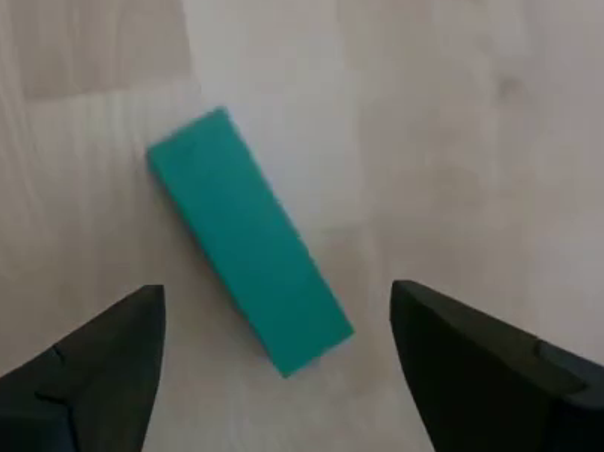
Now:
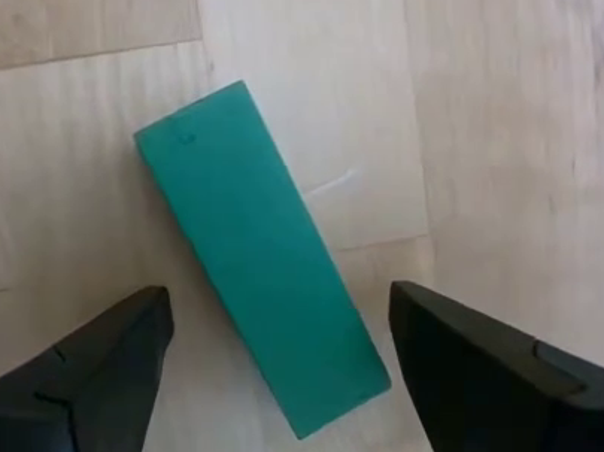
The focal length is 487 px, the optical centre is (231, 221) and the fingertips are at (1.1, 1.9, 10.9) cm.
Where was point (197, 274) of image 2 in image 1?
[197, 256]
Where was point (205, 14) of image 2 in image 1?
[194, 58]
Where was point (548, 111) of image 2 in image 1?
[461, 126]
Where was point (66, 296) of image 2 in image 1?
[91, 274]
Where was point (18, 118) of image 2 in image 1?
[54, 136]
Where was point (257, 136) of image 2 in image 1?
[239, 150]
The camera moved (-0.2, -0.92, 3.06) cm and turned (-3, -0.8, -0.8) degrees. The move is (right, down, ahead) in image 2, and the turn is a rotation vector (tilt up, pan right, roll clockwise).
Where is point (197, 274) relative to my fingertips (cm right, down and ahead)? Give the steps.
Match in image 1: (197, 256)
Lens distortion: small
With the camera's turn undone = (197, 256) rotated by (3, 0.8, 0.8) degrees = (204, 230)
Parallax in y = 230 - 274 = -44 px
Pixels from centre = 230 - 221 = 9 px
Depth = (focal length * move down - pixels from centre * move ahead) / parallax = (487 * (-0.92) - 9 * 3.06) / (-44) = (-448.04 - 27.54) / (-44) = -475.58 / (-44) = 10.8 cm
Right of the camera = (x - centre x) * depth / focal length = (197 - 231) * 10.8 / 487 = -0.8 cm
Down from the camera = (y - centre y) * depth / focal length = (274 - 221) * 10.8 / 487 = 1.2 cm
Offset = (right, down, depth) - fingertips = (-0.8, 1.2, 10.8) - (1.1, 1.9, 10.9) = (-1.9, -0.7, -0.1) cm
Between the fingers? yes
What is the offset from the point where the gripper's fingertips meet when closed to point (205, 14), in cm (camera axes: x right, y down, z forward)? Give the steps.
Match in image 1: (194, 58)
Lens distortion: small
With the camera's turn undone = (194, 58) rotated by (3, 0.8, 0.8) degrees = (203, 29)
Parallax in y = 29 - 14 = 15 px
Pixels from centre = 29 - 221 = -192 px
Depth = (focal length * move down - pixels from centre * move ahead) / parallax = (487 * (-0.92) - (-192) * 3.06) / 15 = (-448.04 - (-587.52)) / 15 = 139.48 / 15 = 9.3 cm
Right of the camera = (x - centre x) * depth / focal length = (205 - 231) * 9.3 / 487 = -0.5 cm
Down from the camera = (y - centre y) * depth / focal length = (14 - 221) * 9.3 / 487 = -4.0 cm
Offset = (right, down, depth) - fingertips = (-0.5, -4.0, 9.3) - (1.1, 1.9, 10.9) = (-1.6, -5.9, -1.6) cm
Between the fingers? no
